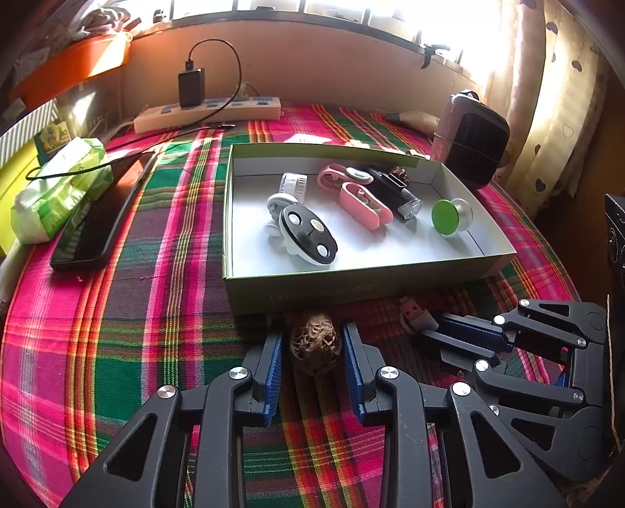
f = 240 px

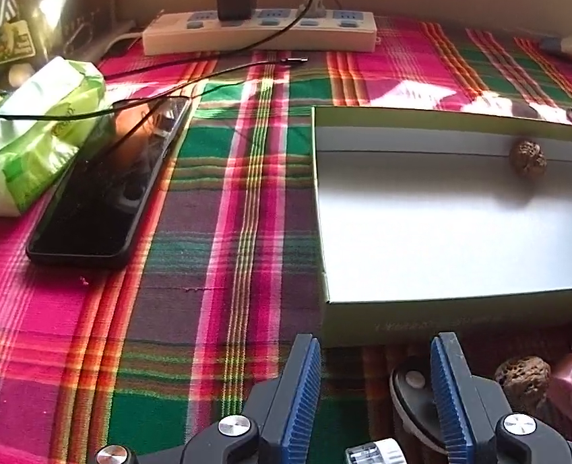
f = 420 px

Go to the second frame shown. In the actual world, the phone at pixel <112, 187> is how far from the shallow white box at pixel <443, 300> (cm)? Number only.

20.4

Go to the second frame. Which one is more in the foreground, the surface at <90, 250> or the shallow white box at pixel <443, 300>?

shallow white box at pixel <443, 300>

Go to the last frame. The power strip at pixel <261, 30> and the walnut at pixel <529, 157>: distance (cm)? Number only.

28.9

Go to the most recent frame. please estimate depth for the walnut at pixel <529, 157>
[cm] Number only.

23.6

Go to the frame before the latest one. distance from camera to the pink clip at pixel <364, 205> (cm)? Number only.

18.3

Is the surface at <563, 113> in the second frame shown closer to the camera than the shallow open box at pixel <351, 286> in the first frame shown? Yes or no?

no

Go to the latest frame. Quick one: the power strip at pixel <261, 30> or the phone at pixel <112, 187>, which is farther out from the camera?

power strip

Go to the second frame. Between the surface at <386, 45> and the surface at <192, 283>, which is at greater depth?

surface at <386, 45>

